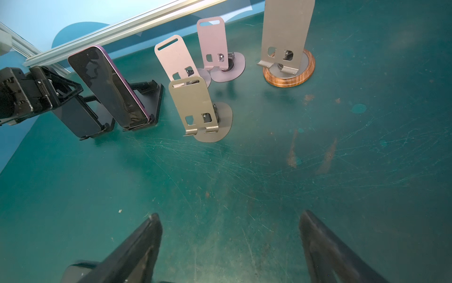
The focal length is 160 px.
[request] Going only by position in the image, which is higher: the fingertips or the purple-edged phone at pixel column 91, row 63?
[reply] the purple-edged phone at pixel column 91, row 63
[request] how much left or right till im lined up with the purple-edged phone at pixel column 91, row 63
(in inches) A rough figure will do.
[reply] 9 to the left
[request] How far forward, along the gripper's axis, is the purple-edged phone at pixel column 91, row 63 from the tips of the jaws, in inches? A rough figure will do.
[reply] 9
